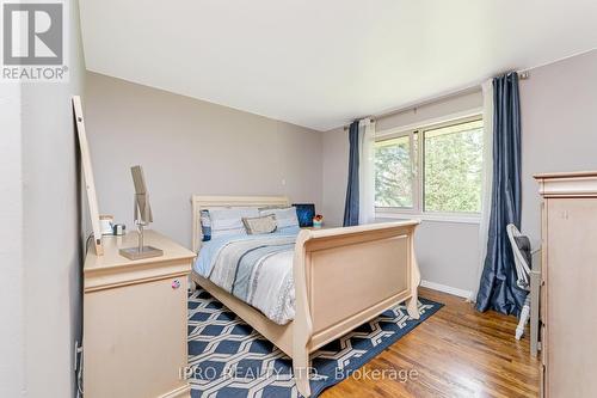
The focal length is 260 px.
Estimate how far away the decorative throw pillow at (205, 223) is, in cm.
302.9
